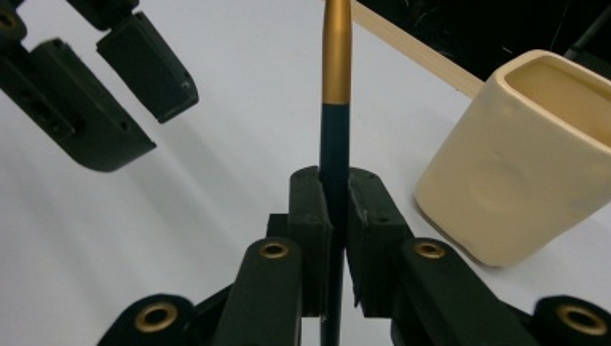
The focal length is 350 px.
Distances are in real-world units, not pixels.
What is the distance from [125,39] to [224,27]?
0.267 metres

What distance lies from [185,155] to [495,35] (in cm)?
190.0

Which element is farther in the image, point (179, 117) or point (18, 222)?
point (179, 117)

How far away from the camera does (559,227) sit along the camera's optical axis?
0.190m

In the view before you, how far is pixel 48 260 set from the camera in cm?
18.0

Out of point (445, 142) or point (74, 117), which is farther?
point (445, 142)

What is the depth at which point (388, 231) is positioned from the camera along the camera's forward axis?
0.073 m

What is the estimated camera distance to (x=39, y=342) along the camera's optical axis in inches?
6.14

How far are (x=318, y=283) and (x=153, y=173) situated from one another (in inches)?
7.49

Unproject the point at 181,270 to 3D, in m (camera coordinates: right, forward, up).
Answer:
(-0.069, 0.192, -0.054)

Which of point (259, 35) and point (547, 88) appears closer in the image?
point (547, 88)

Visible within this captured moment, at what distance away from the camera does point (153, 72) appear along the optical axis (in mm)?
135

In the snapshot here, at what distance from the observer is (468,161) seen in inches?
8.06

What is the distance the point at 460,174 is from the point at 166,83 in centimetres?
17.1

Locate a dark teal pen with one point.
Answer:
[332,104]

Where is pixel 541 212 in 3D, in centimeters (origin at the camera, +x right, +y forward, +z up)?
(12.7, 18.6, -2.1)

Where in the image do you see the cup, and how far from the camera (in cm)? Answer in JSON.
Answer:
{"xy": [533, 163], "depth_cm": 17.7}

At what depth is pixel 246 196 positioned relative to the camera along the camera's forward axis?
233 millimetres

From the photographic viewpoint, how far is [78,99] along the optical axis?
95 millimetres
